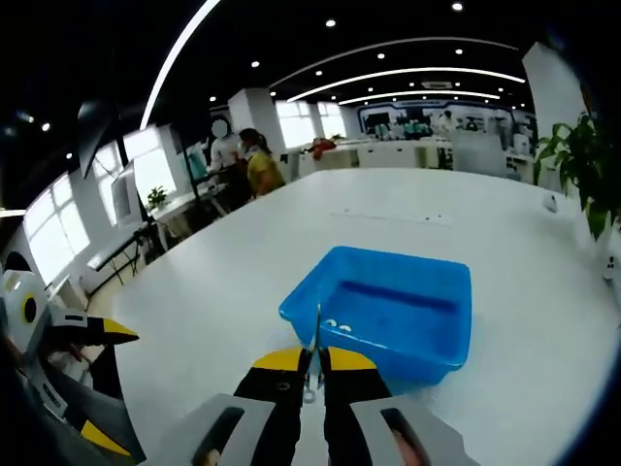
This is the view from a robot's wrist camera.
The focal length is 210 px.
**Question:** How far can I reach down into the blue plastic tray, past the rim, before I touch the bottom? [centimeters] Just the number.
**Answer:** 5

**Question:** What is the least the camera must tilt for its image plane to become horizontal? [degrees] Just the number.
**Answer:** 65

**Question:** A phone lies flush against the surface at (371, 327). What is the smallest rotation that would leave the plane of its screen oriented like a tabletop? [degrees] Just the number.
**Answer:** 2

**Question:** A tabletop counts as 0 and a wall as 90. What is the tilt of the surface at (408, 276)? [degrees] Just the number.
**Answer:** 82

